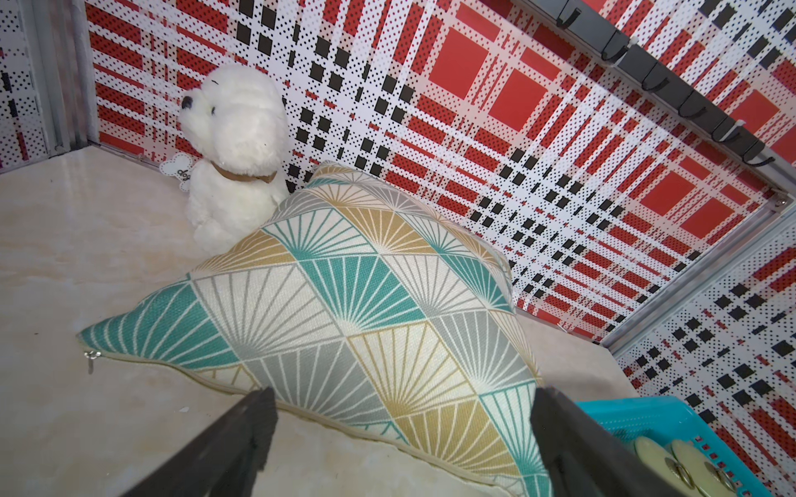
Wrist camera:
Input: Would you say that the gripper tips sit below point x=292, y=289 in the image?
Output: Yes.
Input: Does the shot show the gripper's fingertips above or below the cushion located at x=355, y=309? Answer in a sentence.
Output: The gripper's fingertips appear below the cushion located at x=355, y=309 in the shot.
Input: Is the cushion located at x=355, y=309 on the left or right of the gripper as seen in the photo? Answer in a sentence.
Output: With the gripper as reference, the cushion located at x=355, y=309 sits to the left.
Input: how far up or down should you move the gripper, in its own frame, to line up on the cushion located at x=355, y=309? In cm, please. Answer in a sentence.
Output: The up/down move of the end effector in its own frame that lines it up with the cushion located at x=355, y=309 is 5.2 centimetres down.
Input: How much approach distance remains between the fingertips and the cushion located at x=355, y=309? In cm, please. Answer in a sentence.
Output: Moving straight along its axis, the tool tip reaches the level of the cushion located at x=355, y=309 after 11.1 centimetres.
